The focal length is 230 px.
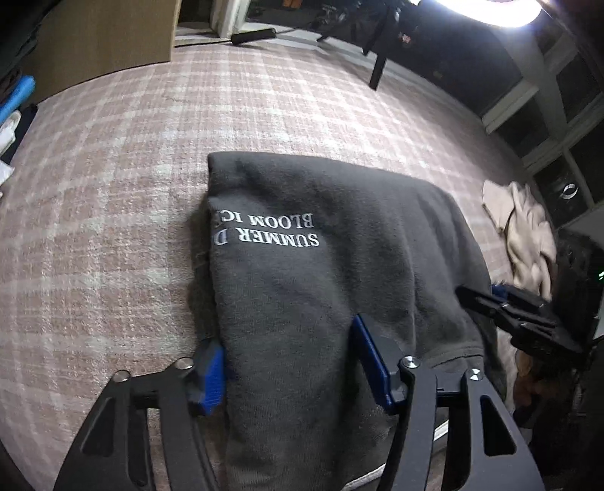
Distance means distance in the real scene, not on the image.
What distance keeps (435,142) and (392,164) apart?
0.151 metres

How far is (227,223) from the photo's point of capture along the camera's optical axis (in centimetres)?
11.0

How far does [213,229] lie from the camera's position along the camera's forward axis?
11.0 centimetres

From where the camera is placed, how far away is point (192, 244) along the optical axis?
126mm

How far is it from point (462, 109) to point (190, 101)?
72.2 centimetres

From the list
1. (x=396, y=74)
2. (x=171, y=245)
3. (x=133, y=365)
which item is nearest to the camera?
(x=133, y=365)

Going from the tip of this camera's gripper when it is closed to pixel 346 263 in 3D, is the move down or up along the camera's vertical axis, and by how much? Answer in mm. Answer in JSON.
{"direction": "up", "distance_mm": 29}

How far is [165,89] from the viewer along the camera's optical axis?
162 millimetres

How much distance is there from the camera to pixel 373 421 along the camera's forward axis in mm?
95

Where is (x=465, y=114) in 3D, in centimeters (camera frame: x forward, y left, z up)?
(46.8, -49.6, 41.5)

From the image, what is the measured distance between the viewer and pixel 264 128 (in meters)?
0.175

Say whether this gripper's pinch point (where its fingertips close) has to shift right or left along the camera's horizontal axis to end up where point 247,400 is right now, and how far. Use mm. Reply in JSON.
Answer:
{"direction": "left", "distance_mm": 22}

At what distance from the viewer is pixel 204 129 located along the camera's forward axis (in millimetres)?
157

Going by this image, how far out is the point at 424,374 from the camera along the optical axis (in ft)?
0.213

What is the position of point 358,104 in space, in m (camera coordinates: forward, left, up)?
(0.240, -0.074, 0.185)

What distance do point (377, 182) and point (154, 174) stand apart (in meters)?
0.155

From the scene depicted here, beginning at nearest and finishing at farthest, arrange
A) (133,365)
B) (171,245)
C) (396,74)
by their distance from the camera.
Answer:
(133,365) → (171,245) → (396,74)

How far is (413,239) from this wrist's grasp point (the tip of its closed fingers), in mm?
92

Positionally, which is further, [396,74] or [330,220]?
[396,74]

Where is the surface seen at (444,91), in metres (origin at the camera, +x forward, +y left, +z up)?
(0.428, -0.398, 0.446)

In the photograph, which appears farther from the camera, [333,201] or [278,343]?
[333,201]

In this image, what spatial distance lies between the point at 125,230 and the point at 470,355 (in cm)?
25.8

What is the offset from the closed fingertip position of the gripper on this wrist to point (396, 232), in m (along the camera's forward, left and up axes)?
(0.004, -0.060, 0.048)

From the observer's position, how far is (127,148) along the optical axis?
0.430 feet

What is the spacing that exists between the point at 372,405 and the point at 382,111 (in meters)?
0.318

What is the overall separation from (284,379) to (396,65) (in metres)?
0.598

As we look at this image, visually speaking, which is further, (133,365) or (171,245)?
(171,245)
